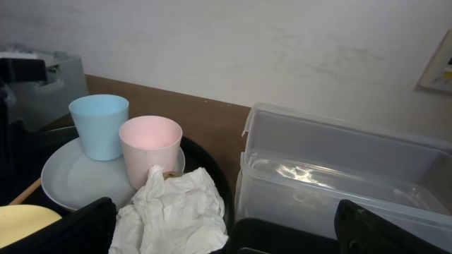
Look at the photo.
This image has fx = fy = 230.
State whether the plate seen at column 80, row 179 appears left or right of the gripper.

left

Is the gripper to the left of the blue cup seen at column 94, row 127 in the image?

no

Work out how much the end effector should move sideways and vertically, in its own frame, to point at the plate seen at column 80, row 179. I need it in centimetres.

left by 20.0 centimetres and down by 12.7 centimetres

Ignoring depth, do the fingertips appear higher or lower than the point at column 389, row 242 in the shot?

higher

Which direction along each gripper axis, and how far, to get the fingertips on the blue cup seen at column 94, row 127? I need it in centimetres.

left by 17.6 centimetres, down by 5.8 centimetres and forward by 20.7 centimetres

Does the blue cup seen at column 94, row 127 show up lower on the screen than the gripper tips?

no

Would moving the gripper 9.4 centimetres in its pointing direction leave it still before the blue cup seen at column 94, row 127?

yes

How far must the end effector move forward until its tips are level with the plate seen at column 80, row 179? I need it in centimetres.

18.3 centimetres

